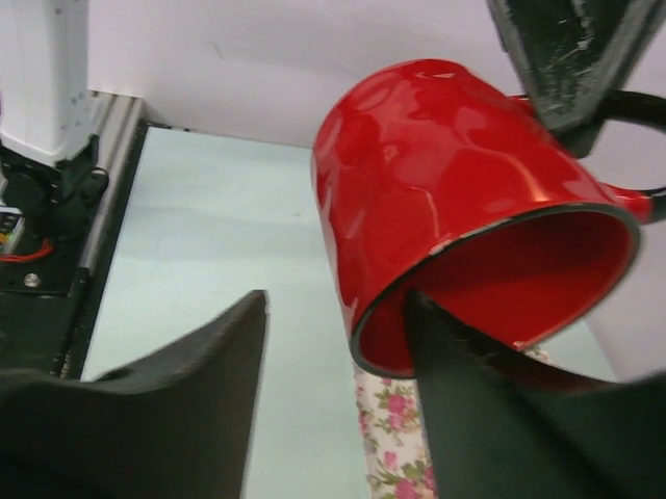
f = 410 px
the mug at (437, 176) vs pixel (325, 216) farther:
pixel (325, 216)
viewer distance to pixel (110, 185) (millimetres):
573
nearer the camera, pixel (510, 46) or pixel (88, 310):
pixel (510, 46)
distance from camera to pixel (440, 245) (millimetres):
92
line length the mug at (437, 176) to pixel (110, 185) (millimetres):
589
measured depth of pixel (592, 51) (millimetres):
133
